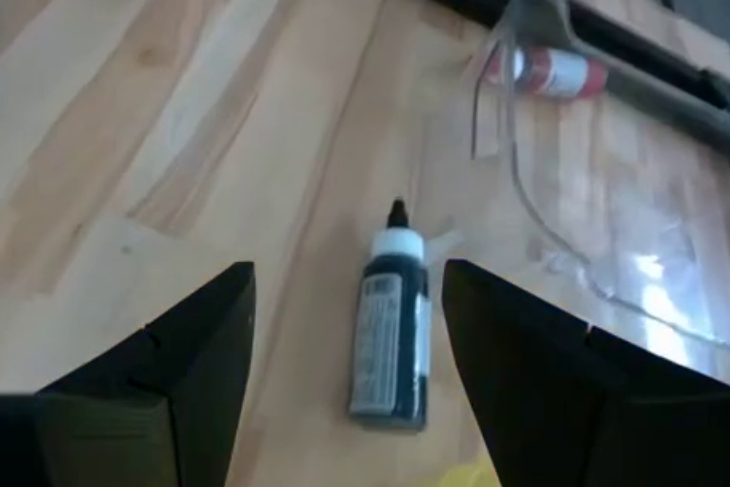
Width-wise, the small dark bottle at (385, 331) comes in at 3.5 cm.
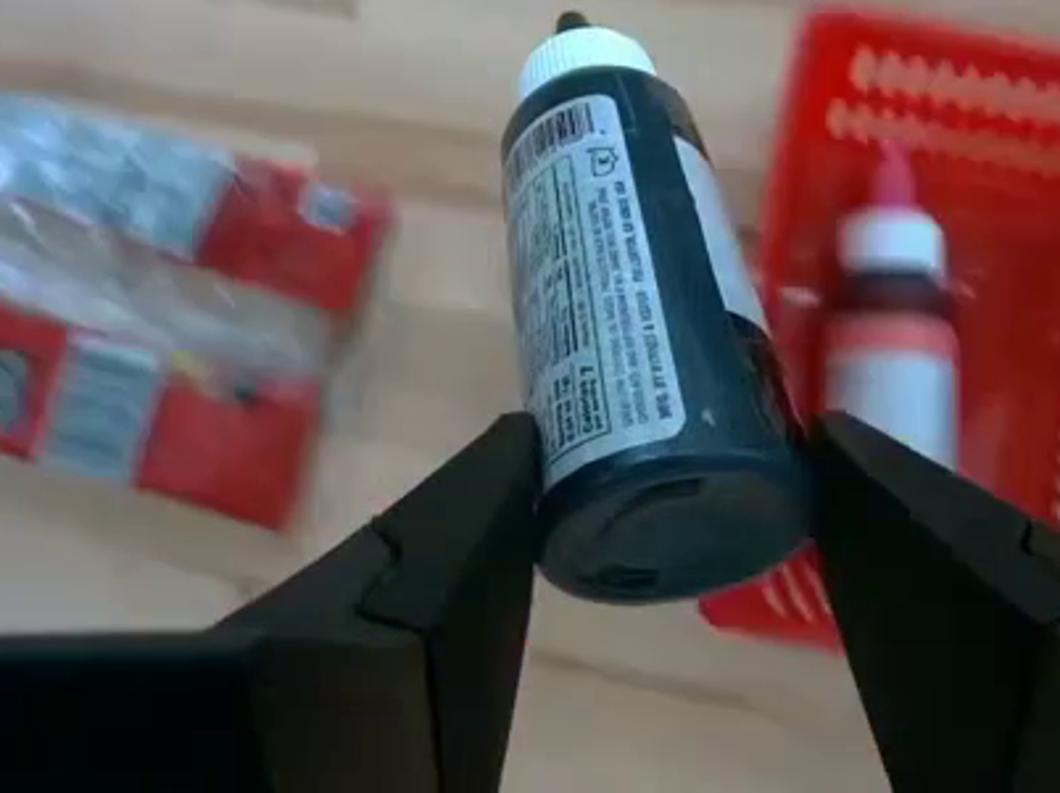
Width-wise, the dark bottle at (639, 346) comes in at 3.3 cm.
